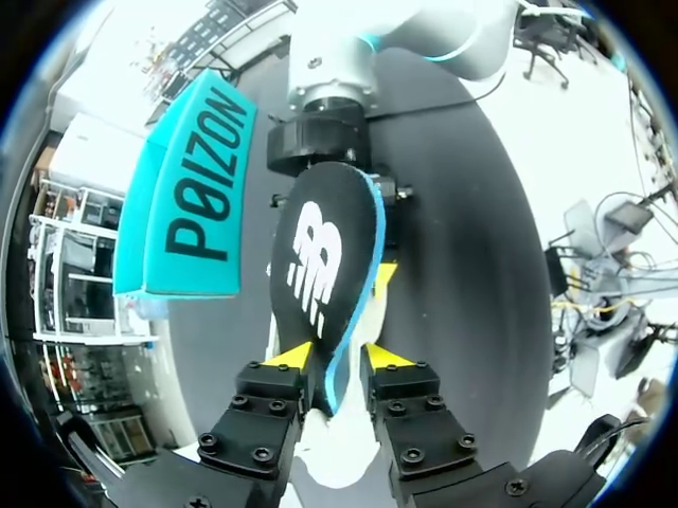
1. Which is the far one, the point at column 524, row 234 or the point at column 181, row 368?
When the point at column 524, row 234 and the point at column 181, row 368 are compared by camera distance, the farther is the point at column 181, row 368.
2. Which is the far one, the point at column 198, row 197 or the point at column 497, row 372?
When the point at column 198, row 197 and the point at column 497, row 372 are compared by camera distance, the farther is the point at column 198, row 197.
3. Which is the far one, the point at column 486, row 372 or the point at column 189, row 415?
When the point at column 486, row 372 and the point at column 189, row 415 are compared by camera distance, the farther is the point at column 189, row 415.
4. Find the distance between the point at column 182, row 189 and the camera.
The distance from the camera to the point at column 182, row 189 is 23.2 centimeters.
